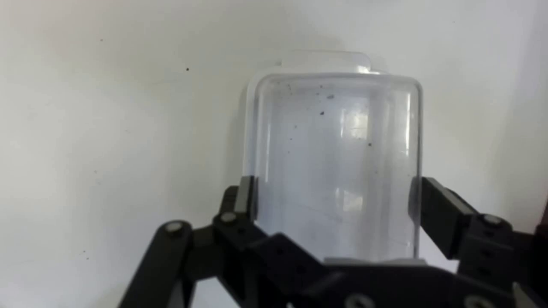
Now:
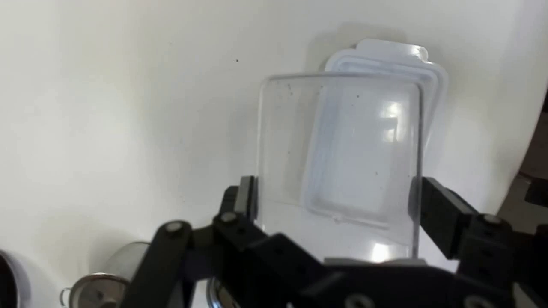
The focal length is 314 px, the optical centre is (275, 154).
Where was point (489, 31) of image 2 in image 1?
[494, 60]
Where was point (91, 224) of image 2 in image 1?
out of view
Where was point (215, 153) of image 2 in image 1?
[141, 188]
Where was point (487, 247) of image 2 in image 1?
on the gripper
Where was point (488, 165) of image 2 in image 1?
hidden
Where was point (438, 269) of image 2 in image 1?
on the gripper
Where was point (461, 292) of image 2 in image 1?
on the gripper
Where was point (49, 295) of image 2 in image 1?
out of view
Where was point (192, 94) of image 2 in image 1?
[119, 105]
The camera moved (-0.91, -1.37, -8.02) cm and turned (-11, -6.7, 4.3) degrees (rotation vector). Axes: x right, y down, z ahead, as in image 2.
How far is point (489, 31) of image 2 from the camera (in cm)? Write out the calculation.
In image 1: (494, 60)
Lens distortion: small
With the camera's turn undone = (494, 60) rotated by (11, 6.7, -4.3) degrees = (567, -46)
Shift in x = 567 - 489 = 78 px
Pixels from centre = 567 - 275 = 292 px
Depth = (focal length * move right - pixels from centre * move ahead) / shift = (314 * (-0.91) - 292 * (-8.02)) / 78 = (-285.74 - (-2341.84)) / 78 = 2056.1 / 78 = 26.4 cm
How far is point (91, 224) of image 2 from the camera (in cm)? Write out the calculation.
In image 1: out of view, so can't triangulate
Depth by eye ~ 37.5 cm
